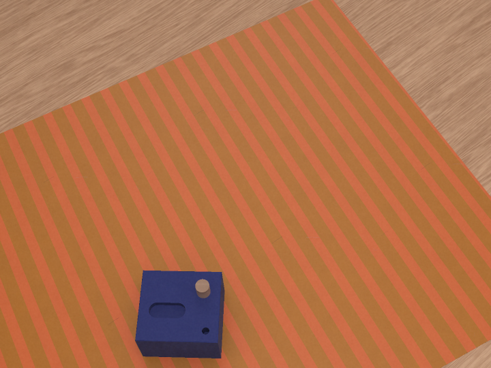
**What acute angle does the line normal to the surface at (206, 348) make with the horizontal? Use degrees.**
about 0°

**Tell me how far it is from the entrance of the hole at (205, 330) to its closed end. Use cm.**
about 1.0 cm

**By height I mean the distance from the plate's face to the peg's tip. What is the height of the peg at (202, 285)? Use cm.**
about 1.2 cm

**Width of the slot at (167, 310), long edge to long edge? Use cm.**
about 1.3 cm

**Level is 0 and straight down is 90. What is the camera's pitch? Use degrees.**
about 60°

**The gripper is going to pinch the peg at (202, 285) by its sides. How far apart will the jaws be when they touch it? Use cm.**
about 1.1 cm

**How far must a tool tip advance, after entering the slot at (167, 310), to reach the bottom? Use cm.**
about 0.6 cm

